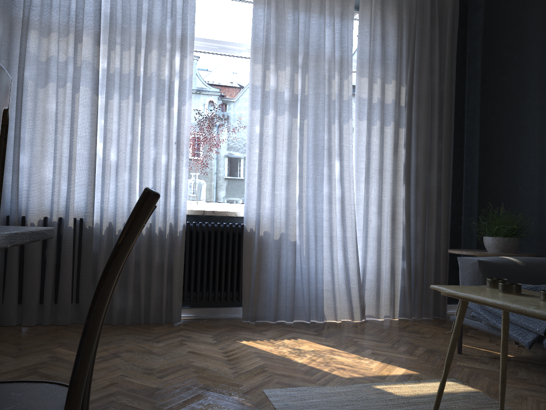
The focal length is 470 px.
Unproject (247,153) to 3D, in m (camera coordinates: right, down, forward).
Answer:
(-0.19, -0.45, 3.62)

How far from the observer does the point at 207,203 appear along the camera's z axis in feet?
12.8

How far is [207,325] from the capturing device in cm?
341

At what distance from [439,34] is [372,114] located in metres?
0.95

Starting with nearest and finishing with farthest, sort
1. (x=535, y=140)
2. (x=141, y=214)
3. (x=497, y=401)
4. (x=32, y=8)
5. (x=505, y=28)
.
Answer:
(x=141, y=214)
(x=497, y=401)
(x=32, y=8)
(x=535, y=140)
(x=505, y=28)

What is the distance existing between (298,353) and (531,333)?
1222 millimetres

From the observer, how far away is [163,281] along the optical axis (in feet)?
11.1

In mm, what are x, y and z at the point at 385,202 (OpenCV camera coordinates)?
(920, -82, 3875)

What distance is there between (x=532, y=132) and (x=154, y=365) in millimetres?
3144

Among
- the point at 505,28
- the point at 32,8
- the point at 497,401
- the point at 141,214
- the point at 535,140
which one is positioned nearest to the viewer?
the point at 141,214

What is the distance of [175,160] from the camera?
348 cm

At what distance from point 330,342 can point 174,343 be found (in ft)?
3.24

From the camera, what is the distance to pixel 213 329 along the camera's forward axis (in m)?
3.31

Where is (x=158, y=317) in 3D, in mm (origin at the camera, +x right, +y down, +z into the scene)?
(-830, 756, 3416)

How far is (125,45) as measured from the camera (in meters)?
3.35

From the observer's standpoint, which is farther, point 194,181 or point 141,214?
point 194,181

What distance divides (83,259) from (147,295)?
1.68 feet

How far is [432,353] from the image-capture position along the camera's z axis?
2.88 meters

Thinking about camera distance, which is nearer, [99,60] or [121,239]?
[121,239]

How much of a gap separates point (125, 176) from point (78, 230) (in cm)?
50

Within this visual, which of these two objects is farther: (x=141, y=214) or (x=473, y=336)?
(x=473, y=336)

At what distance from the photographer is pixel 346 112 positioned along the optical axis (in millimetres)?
3779

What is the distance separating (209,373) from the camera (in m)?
2.35
